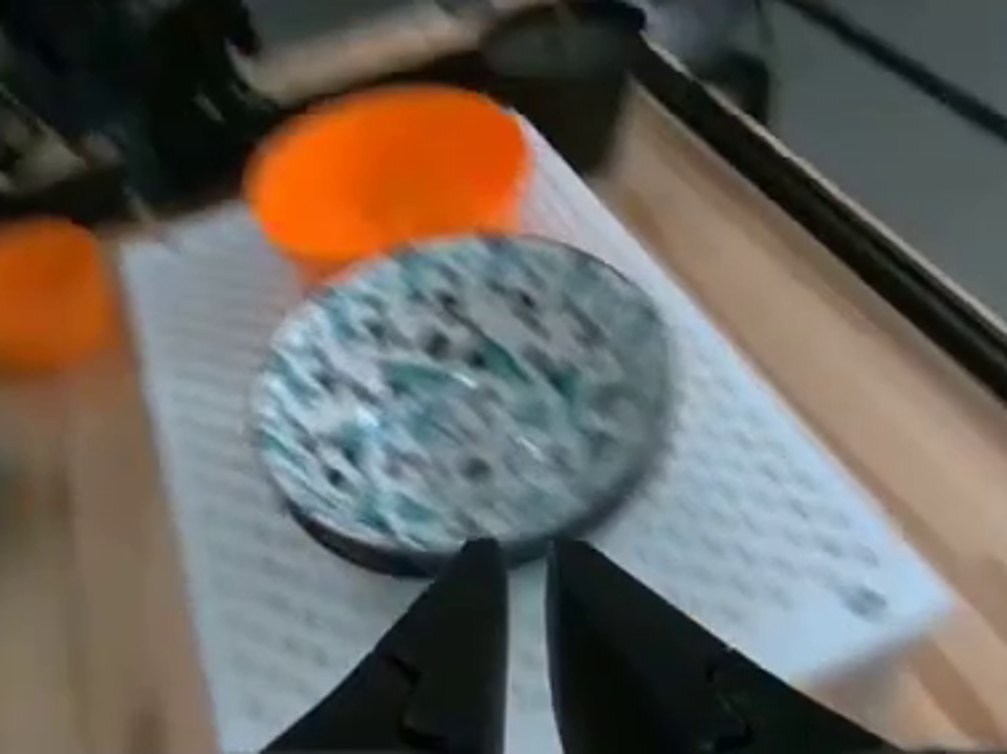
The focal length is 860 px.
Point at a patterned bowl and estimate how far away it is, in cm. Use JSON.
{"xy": [462, 395], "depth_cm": 27.6}
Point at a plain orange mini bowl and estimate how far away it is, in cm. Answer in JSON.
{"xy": [22, 286], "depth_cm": 62.3}
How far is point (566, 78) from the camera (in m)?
0.579
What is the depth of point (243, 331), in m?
0.382
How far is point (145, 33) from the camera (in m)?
0.460
